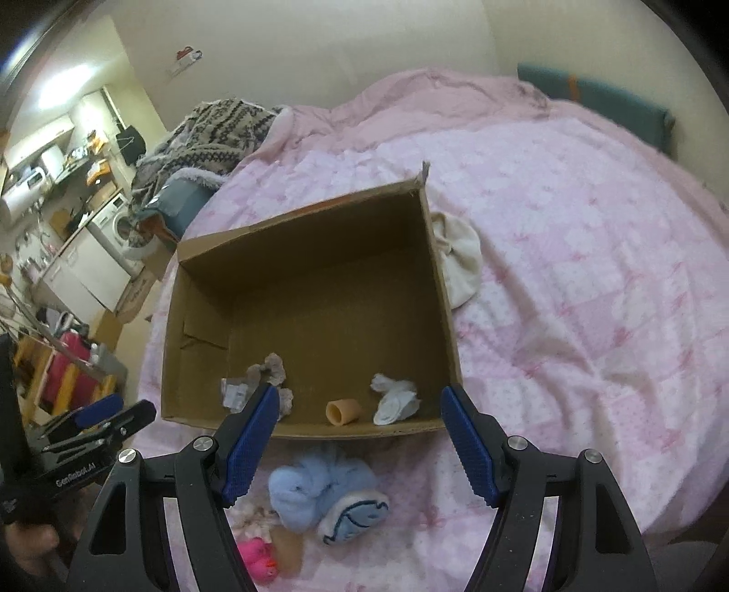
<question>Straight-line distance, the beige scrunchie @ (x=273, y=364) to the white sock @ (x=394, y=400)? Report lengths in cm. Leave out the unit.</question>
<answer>15.7</answer>
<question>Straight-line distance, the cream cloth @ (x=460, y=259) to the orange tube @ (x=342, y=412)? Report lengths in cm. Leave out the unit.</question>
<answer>22.6</answer>
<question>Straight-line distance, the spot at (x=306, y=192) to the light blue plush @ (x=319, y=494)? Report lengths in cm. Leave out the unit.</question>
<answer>63.5</answer>
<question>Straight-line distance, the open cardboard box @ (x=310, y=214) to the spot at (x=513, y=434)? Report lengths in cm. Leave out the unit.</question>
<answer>26.4</answer>
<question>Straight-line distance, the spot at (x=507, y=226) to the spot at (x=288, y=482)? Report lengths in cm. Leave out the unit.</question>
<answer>41.0</answer>
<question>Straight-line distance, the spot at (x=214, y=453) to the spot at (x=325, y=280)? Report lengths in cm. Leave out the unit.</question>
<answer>27.5</answer>
